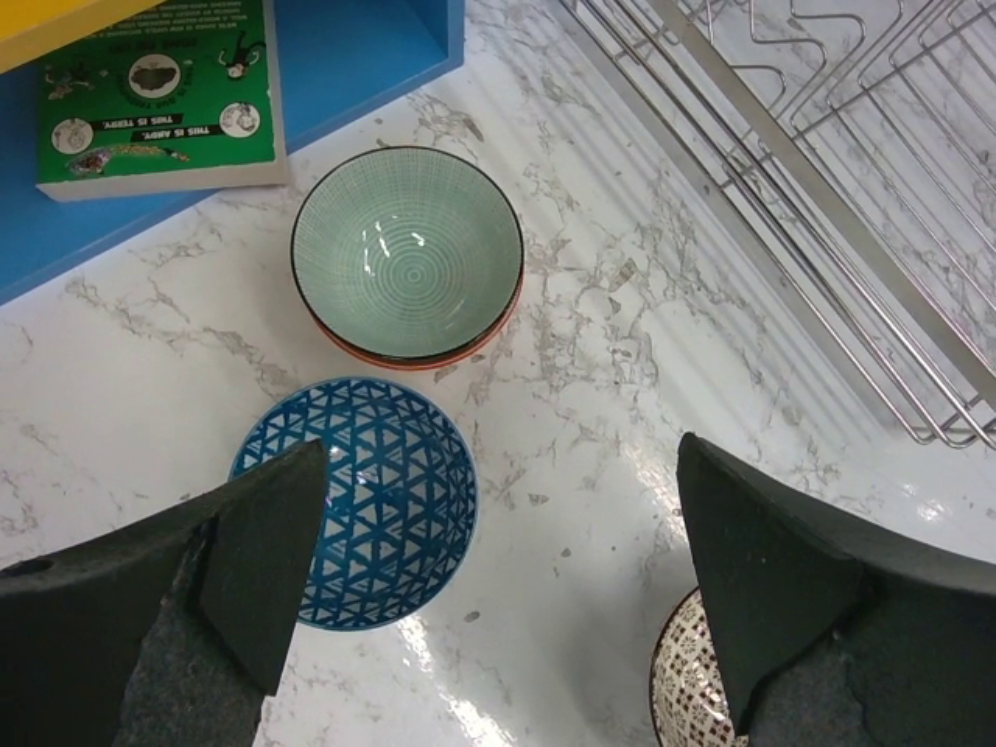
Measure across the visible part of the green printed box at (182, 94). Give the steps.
Physical size ≈ 13.1 cm
Opposite edges: (39, 106), (278, 87)
Apparent size = √((278 - 39)² + (106 - 87)²) = 240 px
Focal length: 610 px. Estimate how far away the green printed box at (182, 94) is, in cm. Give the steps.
Distance from the camera = focal length · physical size / apparent size = 610 · 13.1 / 240 = 33.3 cm
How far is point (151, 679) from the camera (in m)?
0.077
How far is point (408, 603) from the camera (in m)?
0.282
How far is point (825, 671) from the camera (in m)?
0.079
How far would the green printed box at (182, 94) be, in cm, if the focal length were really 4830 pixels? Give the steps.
Distance from the camera = focal length · physical size / apparent size = 4830 · 13.1 / 240 = 263.6 cm
